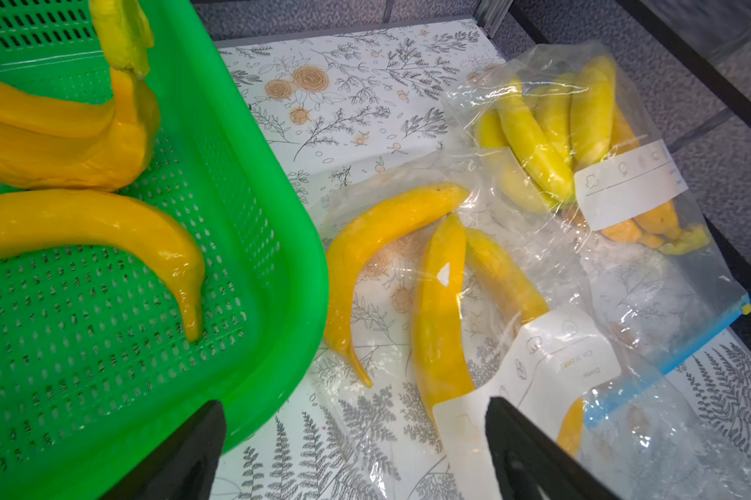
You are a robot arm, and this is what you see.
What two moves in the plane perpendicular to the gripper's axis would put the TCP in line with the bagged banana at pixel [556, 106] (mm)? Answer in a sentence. Move 192 mm to the right and 80 mm up.
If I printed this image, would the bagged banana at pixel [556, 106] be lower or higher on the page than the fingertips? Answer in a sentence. The bagged banana at pixel [556, 106] is higher in the image.
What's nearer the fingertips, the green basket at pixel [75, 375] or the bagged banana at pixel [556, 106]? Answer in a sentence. The green basket is the nearer one.
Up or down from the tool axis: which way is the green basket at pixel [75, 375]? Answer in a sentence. For pointing at the green basket at pixel [75, 375], the required vertical shift in gripper coordinates is down.
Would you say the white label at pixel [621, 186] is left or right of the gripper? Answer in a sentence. It's right for the white label at pixel [621, 186].
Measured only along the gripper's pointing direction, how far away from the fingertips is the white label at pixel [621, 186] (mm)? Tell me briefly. About 179 mm.
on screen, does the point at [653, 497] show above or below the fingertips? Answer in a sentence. In the frame, the point at [653, 497] is below the fingertips.
